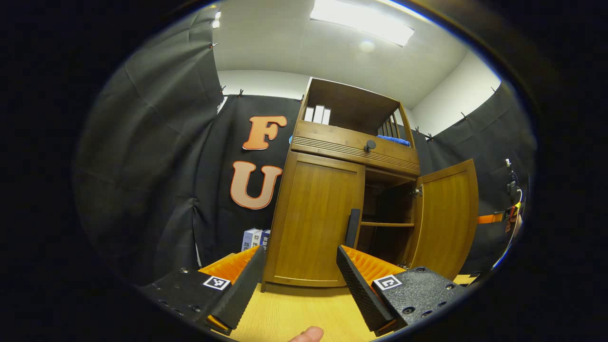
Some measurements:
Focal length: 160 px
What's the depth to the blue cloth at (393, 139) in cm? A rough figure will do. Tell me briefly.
58 centimetres.
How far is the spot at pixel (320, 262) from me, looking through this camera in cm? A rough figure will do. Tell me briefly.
About 40 centimetres.
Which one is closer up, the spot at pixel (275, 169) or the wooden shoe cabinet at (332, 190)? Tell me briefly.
It's the wooden shoe cabinet at (332, 190).
